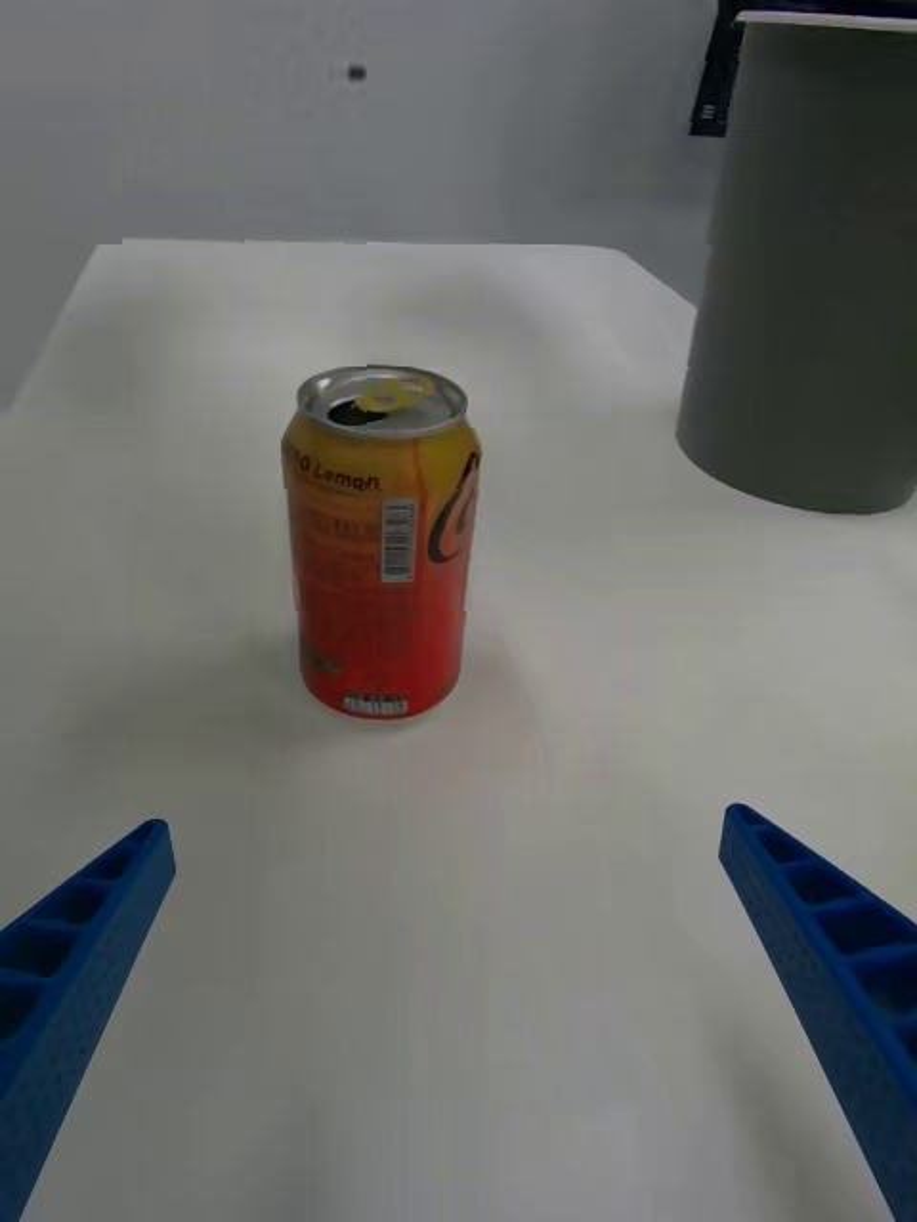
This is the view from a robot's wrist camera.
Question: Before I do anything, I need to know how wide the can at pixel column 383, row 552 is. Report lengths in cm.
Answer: Side to side, the width of the can at pixel column 383, row 552 is about 6.1 centimeters.

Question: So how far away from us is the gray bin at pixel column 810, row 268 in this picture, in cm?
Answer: Seen from the camera, the gray bin at pixel column 810, row 268 lies at a depth of 38.1 centimeters.

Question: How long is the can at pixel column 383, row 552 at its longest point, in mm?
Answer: At full length, the can at pixel column 383, row 552 measures close to 128 millimeters.

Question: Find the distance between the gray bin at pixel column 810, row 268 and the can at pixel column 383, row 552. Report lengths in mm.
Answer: The distance separating the gray bin at pixel column 810, row 268 and the can at pixel column 383, row 552 is roughly 296 millimeters.

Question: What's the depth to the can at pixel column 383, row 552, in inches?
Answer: From where the picture was taken, the can at pixel column 383, row 552 is about 9.5 inches away.

